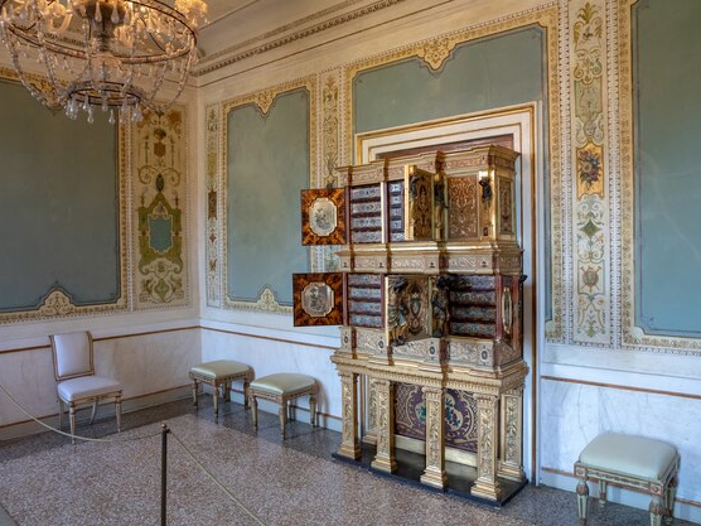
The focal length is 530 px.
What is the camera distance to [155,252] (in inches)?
247

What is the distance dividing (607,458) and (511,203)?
1805 mm

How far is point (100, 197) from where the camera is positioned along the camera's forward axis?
578 cm

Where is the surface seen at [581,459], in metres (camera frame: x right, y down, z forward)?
(1.40, 1.19, 3.17)

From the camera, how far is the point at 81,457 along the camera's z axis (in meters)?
4.48

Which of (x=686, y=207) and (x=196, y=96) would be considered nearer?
(x=686, y=207)

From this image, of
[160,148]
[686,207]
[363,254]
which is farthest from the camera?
[160,148]

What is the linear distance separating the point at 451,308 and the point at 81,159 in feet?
13.9

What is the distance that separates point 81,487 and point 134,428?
55.7 inches

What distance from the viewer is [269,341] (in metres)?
5.76

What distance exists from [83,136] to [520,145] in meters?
4.48

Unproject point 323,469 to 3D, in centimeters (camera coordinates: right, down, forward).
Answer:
(-21, 164, 419)

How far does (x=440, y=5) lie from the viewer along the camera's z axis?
14.2ft

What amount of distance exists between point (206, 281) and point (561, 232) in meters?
4.36

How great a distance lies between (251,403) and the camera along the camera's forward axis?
526 centimetres

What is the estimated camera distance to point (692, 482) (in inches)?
130

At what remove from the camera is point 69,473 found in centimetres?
415

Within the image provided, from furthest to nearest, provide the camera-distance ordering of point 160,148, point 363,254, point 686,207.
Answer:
point 160,148
point 363,254
point 686,207

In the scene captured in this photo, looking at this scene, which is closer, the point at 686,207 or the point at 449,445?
the point at 686,207

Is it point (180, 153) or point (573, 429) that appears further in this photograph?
point (180, 153)

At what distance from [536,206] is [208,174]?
4.11m

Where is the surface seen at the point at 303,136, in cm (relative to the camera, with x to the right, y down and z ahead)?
(-49, -130, 543)

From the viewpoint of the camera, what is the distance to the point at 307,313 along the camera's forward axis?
4.53 meters
